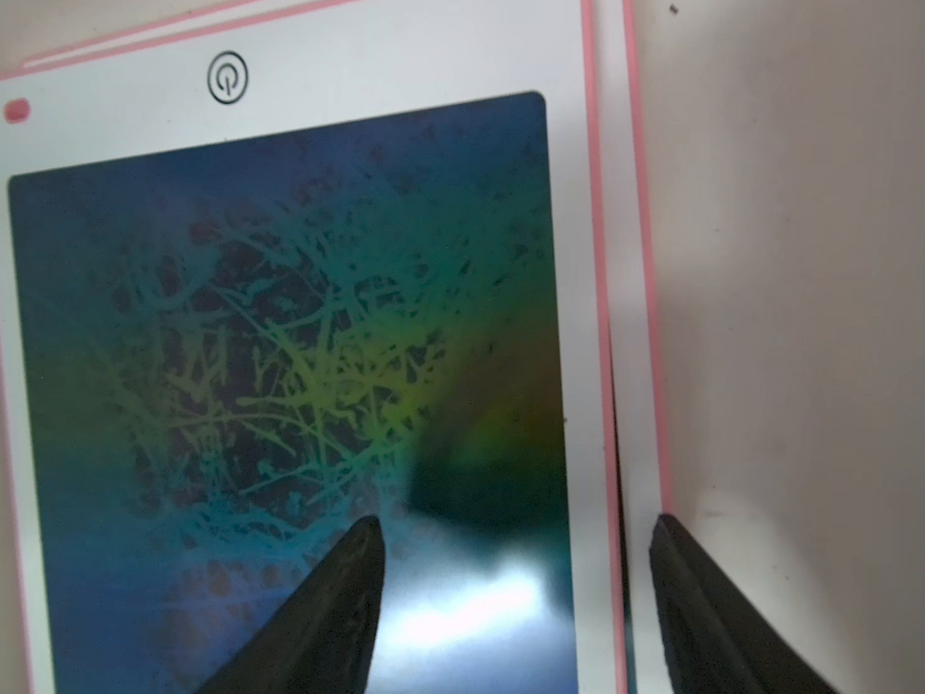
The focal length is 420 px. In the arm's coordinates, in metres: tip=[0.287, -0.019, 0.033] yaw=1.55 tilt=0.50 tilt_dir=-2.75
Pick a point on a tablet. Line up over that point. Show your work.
Tablet: pixel (296, 198)
Going straight down, the gripper lands at: (531, 527)
Error right in the image ≈ -0.061 m
Error up in the image ≈ 0.076 m
Image right, in the arm's axes = (cos(yaw), sin(yaw)) = (cos(1.55), sin(1.55)) = (0.021, 1.000)
Image up, in the arm's axes = (-sin(yaw), cos(yaw)) = (-1.000, 0.021)
Move = error right × image right + error up × image up = -0.061 × (0.021, 1.000) + 0.076 × (-1.000, 0.021) = (-0.077, -0.059) m
New position = tip + move = (0.287, -0.019) + (-0.077, -0.059) = (0.210, -0.078) m
Length of the move = √((-0.077)² + (-0.059)²) = 0.097 m
Lined up already (within 0.02 m)? 0.097 ≥ 0.02, so no
